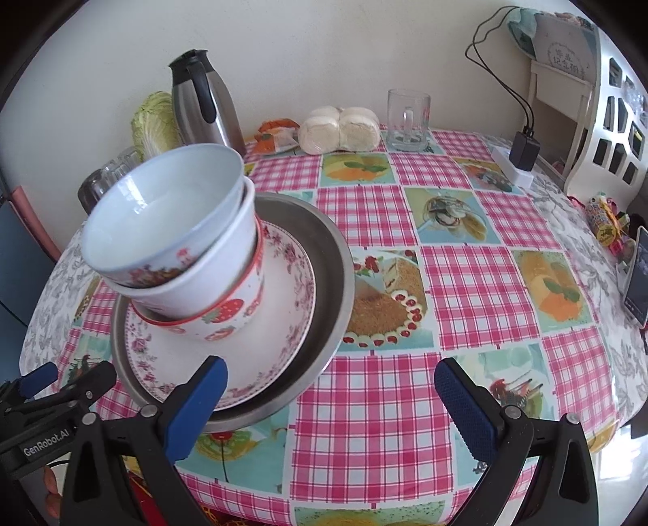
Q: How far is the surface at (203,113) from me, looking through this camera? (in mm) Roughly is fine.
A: Its depth is about 306 millimetres.
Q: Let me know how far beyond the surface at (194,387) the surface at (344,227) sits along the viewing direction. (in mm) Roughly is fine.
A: The gap is 218 millimetres.
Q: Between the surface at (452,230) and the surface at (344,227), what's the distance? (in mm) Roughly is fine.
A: Around 136 millimetres, point to point.
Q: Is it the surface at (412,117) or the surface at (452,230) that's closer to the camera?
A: The surface at (452,230) is nearer.
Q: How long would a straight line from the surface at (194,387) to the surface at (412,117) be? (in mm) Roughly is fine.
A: It comes to 447 millimetres.
